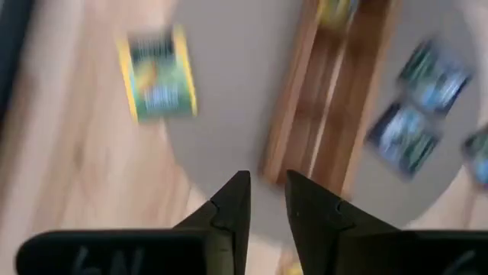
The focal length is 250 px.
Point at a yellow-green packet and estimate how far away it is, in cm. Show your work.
Position in the image: (153, 53)
Opposite edges: (149, 33), (164, 116)
Apparent size = sqrt((164 - 149)**2 + (116 - 33)**2) = 84 px
Actual size ~ 8.2 cm
Distance = focal length * actual size / apparent size = 250 * 8.2 / 84 = 24.4 cm
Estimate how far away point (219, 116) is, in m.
0.25
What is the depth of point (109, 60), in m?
0.24
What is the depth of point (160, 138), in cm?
24.7
